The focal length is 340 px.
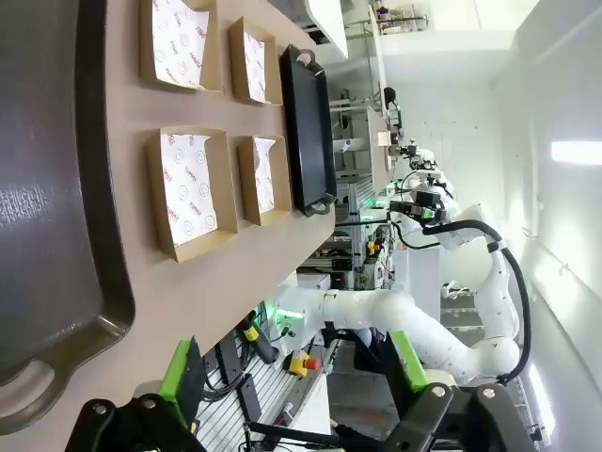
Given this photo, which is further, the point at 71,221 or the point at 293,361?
the point at 293,361

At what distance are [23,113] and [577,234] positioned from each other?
11.130 feet

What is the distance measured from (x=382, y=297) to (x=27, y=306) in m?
0.84

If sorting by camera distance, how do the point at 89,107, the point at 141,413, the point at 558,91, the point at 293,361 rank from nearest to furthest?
the point at 141,413 < the point at 89,107 < the point at 293,361 < the point at 558,91

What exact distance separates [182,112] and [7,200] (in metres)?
0.25

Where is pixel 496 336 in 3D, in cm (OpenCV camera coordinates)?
(51.4, 27.9, 76.3)

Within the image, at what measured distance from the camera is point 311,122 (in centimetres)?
84.9

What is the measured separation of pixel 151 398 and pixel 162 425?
1.2 cm

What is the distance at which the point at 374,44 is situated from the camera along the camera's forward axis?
3.54 metres

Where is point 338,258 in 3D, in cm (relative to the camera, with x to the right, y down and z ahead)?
(30.2, 22.5, 271.3)

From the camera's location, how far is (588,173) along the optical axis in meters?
2.07

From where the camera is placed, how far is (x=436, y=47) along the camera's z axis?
348.1 cm

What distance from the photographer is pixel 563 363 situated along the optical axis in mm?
2288

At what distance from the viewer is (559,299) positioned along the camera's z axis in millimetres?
2565

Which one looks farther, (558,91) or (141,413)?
(558,91)

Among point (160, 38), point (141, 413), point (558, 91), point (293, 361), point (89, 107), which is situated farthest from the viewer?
point (558, 91)

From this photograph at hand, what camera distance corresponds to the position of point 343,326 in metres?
0.94

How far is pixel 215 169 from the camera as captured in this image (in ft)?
1.45

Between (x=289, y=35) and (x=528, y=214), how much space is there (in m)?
3.77

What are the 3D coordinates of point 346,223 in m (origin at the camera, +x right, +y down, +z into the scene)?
(0.346, -0.051, 2.533)

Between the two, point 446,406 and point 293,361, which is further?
point 293,361

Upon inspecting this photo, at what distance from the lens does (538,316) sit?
2.99 metres

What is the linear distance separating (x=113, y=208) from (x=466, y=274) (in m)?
4.04
